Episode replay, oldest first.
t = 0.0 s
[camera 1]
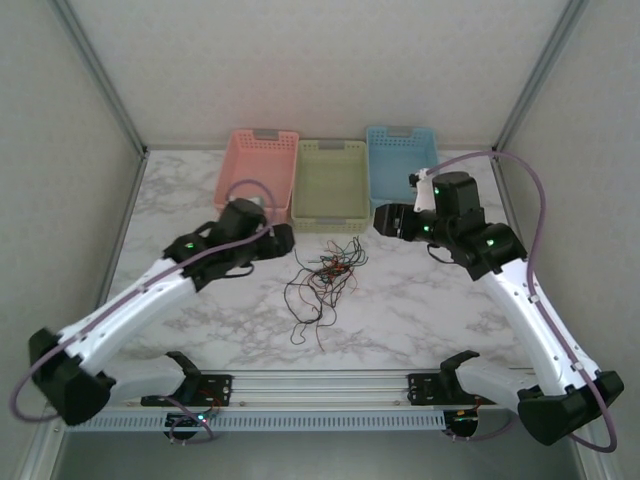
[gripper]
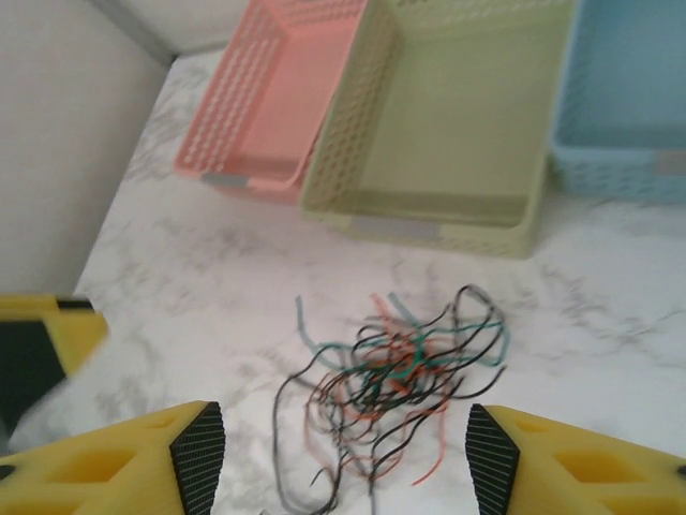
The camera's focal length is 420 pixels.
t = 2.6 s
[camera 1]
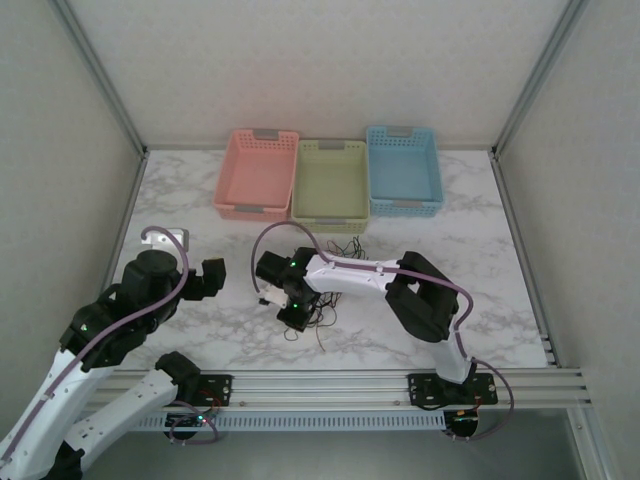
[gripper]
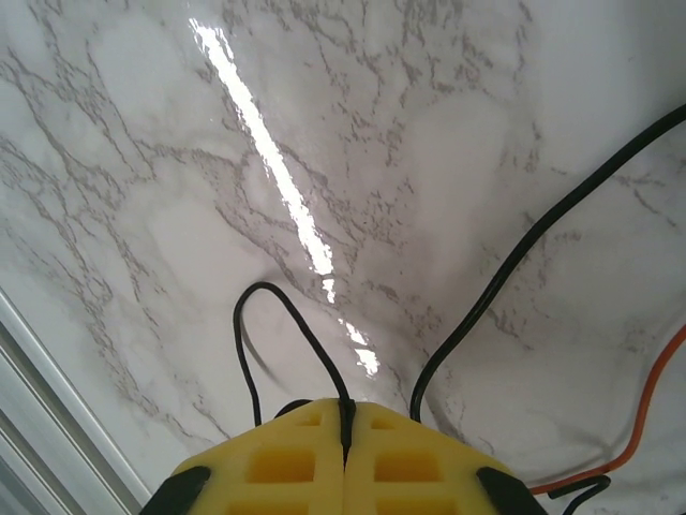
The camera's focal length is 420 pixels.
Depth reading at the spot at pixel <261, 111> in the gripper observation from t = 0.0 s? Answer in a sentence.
The spot at pixel <261, 111> in the gripper observation from t = 0.0 s has a depth from the camera of 23.9in.
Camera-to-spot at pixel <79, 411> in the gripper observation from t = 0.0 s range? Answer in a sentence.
The spot at pixel <79, 411> in the gripper observation from t = 0.0 s appears at a camera distance of 23.0in.
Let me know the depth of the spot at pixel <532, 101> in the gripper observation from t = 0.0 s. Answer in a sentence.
The camera's distance to the spot at pixel <532, 101> in the gripper observation from t = 0.0 s comes out to 16.1in.
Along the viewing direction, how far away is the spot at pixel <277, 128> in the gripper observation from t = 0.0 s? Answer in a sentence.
The camera's distance to the spot at pixel <277, 128> in the gripper observation from t = 0.0 s comes out to 22.8in.
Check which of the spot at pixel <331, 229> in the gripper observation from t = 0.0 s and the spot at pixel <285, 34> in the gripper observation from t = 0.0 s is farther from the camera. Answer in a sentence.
As for the spot at pixel <331, 229> in the gripper observation from t = 0.0 s and the spot at pixel <285, 34> in the gripper observation from t = 0.0 s, the farther away is the spot at pixel <285, 34> in the gripper observation from t = 0.0 s.
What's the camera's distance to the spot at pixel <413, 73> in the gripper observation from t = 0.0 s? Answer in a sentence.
The estimated depth of the spot at pixel <413, 73> in the gripper observation from t = 0.0 s from the camera is 19.5in.
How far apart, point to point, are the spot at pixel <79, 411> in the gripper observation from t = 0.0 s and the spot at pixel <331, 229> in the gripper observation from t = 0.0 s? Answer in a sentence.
The real-world distance between the spot at pixel <79, 411> in the gripper observation from t = 0.0 s and the spot at pixel <331, 229> in the gripper observation from t = 0.0 s is approximately 17.4in.
